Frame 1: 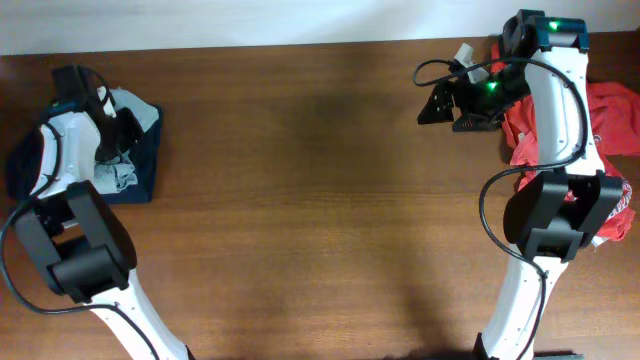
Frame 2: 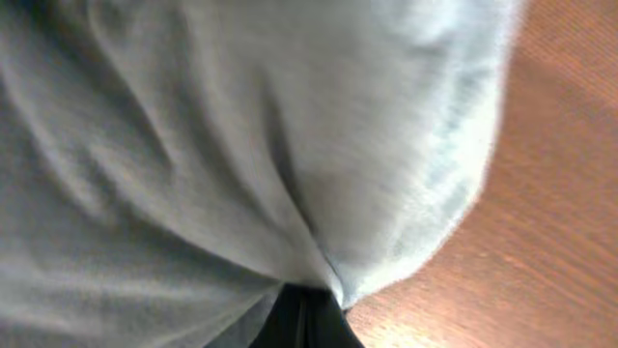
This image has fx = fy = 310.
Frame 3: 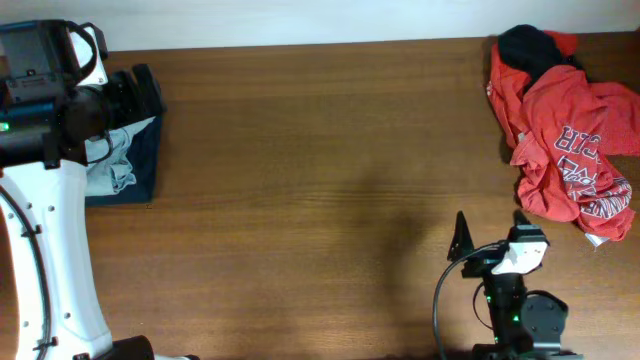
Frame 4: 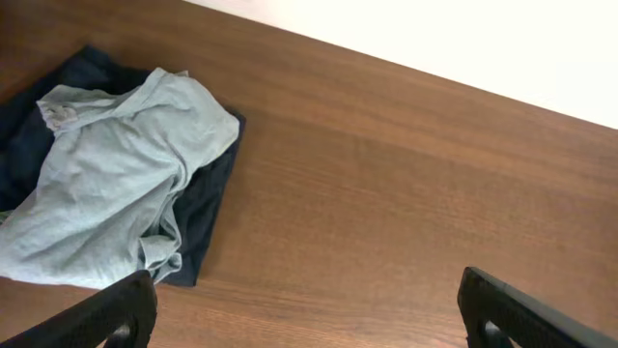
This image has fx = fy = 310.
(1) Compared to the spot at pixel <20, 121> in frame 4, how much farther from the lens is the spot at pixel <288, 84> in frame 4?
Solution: Around 11.8 centimetres, I think.
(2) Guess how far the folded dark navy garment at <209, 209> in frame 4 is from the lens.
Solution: I'd say 38.9 centimetres.
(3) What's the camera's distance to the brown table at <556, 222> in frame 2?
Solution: Looks like 17.7 centimetres.
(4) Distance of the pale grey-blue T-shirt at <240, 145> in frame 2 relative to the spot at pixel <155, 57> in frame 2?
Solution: Straight line: 5.1 centimetres.
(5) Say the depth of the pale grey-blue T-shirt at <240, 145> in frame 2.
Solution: About 13.6 centimetres.
